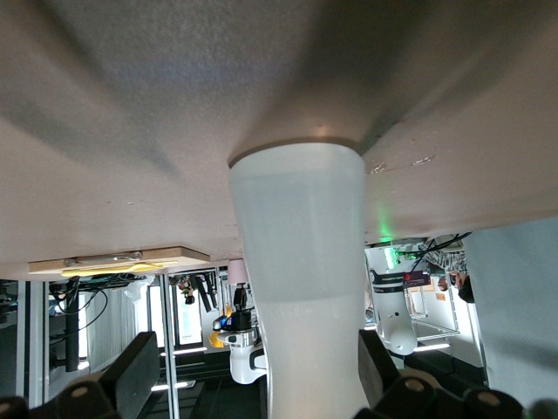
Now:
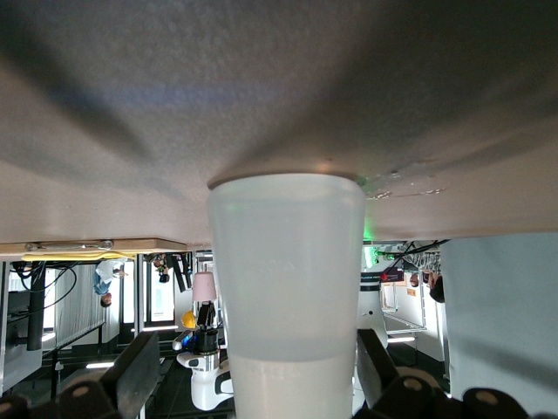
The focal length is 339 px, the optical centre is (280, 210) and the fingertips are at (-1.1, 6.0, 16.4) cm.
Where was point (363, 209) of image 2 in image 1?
[362, 179]
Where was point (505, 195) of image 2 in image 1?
[497, 162]
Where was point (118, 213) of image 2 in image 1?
[143, 216]
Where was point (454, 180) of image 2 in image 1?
[437, 143]
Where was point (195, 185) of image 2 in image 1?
[215, 165]
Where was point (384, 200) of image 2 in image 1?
[382, 176]
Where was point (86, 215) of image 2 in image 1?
[114, 220]
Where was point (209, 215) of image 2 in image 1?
[231, 194]
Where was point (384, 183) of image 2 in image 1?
[376, 153]
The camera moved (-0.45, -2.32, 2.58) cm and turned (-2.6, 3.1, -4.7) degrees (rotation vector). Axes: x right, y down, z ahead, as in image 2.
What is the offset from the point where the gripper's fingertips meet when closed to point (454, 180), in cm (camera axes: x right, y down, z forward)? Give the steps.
In image 1: (437, 143)
Lens distortion: small
With the camera's turn undone = (437, 143) rotated by (2.6, -3.1, 4.7) degrees = (422, 141)
Parallax in y = 141 - 180 = -39 px
Pixels from centre = 141 - 210 = -69 px
Depth = (focal length * move down - pixels from centre * move ahead) / parallax = (339 * (-2.32) - (-69) * 2.58) / (-39) = (-786.48 - (-178.02)) / (-39) = -608.46 / (-39) = 15.6 cm
Right of the camera = (x - centre x) * depth / focal length = (454 - 280) * 15.6 / 339 = 8.0 cm
Down from the camera = (y - centre y) * depth / focal length = (180 - 210) * 15.6 / 339 = -1.4 cm
Offset = (right, down, depth) - fingertips = (8.0, -1.4, 15.6) - (-1.1, 6.0, 16.4) = (9.1, -7.4, -0.8) cm
Between the fingers? no
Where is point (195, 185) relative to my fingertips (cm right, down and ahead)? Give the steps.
In image 1: (215, 165)
Lens distortion: small
With the camera's turn undone = (215, 165) rotated by (2.6, -3.1, 4.7) degrees = (200, 143)
Parallax in y = 143 - 185 = -42 px
Pixels from centre = 143 - 210 = -67 px
Depth = (focal length * move down - pixels from centre * move ahead) / parallax = (339 * (-2.32) - (-67) * 2.58) / (-42) = (-786.48 - (-172.86)) / (-42) = -613.62 / (-42) = 14.6 cm
Right of the camera = (x - centre x) * depth / focal length = (195 - 280) * 14.6 / 339 = -3.7 cm
Down from the camera = (y - centre y) * depth / focal length = (185 - 210) * 14.6 / 339 = -1.1 cm
Offset = (right, down, depth) - fingertips = (-3.7, -1.1, 14.6) - (-1.1, 6.0, 16.4) = (-2.6, -7.1, -1.8) cm
Between the fingers? no
